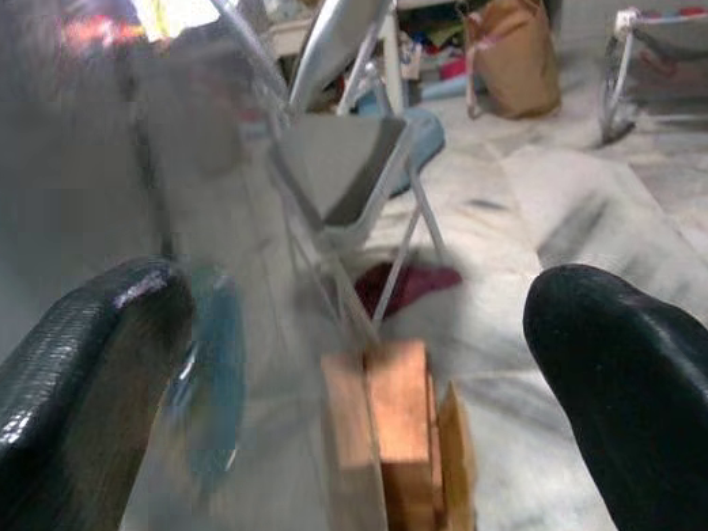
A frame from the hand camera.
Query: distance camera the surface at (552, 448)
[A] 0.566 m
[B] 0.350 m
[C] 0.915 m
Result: [C]
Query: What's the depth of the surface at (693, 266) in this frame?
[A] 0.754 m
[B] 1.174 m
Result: [B]
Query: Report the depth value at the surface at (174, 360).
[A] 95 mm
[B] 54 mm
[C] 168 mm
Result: [A]
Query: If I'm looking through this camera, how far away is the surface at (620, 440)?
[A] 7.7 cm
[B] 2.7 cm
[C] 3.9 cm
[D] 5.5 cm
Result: [A]
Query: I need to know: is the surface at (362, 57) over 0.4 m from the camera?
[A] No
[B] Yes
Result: [B]
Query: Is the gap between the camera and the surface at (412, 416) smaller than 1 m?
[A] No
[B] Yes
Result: [B]
